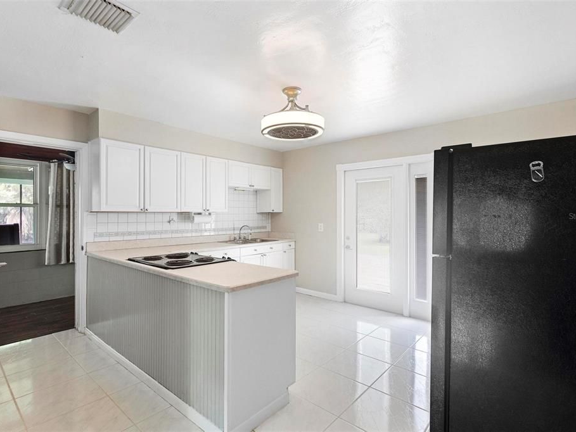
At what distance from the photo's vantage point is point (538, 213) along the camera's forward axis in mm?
1022

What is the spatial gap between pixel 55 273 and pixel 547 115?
667 cm

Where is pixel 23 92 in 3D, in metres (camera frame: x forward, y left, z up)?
(2.70, 2.38, 1.11)

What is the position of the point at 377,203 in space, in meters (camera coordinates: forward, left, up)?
(4.34, -1.25, 0.18)

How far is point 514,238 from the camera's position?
3.46 feet

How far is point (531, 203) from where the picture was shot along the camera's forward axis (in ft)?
3.39

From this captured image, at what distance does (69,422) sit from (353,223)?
3.74 meters

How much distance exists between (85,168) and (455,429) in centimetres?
382

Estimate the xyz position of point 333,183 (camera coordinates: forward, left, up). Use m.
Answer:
(4.72, -0.69, 0.50)

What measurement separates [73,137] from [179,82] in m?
1.58

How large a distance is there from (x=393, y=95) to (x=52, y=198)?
16.3 feet

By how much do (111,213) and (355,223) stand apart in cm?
323

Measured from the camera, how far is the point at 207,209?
4.20 m

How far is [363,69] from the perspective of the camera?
236 cm

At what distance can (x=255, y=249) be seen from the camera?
4.54 m

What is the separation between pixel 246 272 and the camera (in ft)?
7.11

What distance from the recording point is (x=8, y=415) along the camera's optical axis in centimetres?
197

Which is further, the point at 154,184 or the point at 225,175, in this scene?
the point at 225,175

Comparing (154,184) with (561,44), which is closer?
(561,44)

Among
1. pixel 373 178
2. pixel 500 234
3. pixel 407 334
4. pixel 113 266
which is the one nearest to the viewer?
pixel 500 234

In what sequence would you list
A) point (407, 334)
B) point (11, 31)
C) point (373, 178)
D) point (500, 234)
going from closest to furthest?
point (500, 234) < point (11, 31) < point (407, 334) < point (373, 178)

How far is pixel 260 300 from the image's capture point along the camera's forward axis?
6.40 ft

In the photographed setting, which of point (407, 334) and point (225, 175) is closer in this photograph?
point (407, 334)
